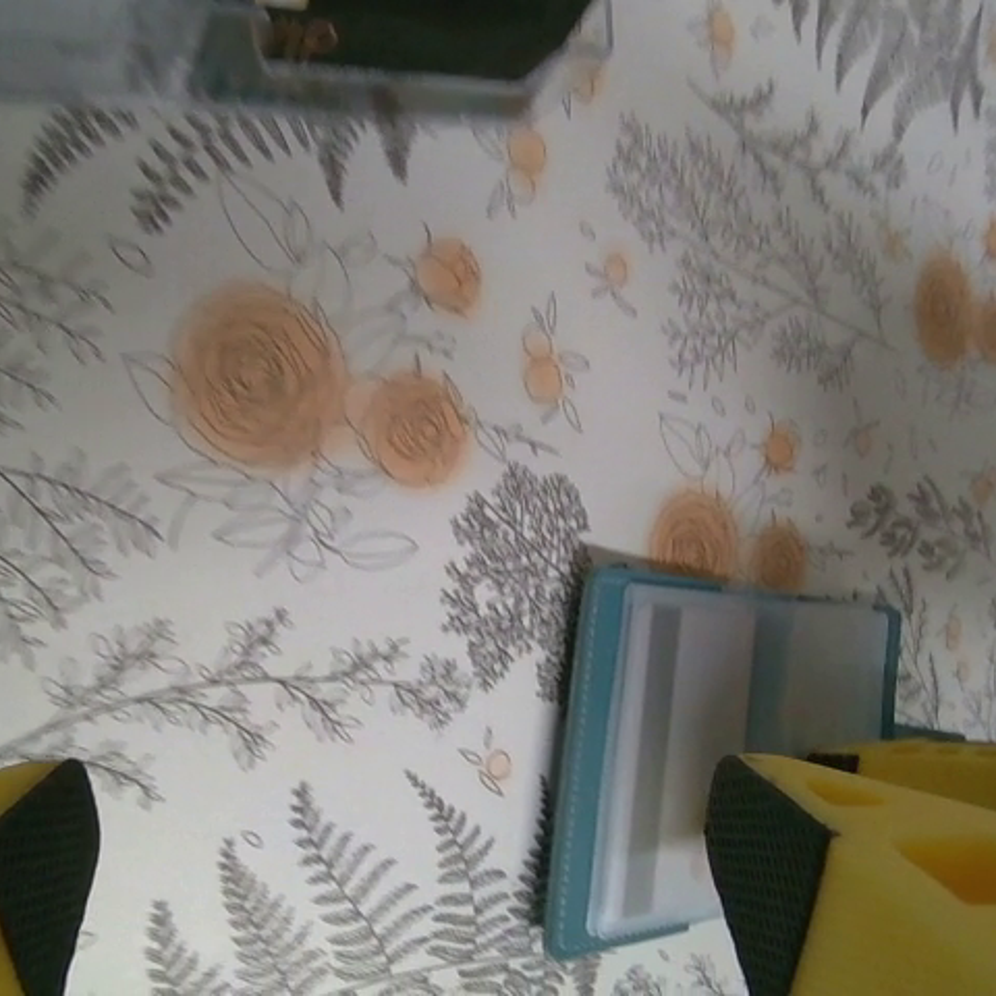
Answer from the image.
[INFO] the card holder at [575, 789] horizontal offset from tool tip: Right by 4.8cm.
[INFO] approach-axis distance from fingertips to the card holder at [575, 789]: 8.8cm.
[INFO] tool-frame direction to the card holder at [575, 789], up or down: Down.
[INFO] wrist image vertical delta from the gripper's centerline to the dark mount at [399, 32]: Up by 8.7cm.
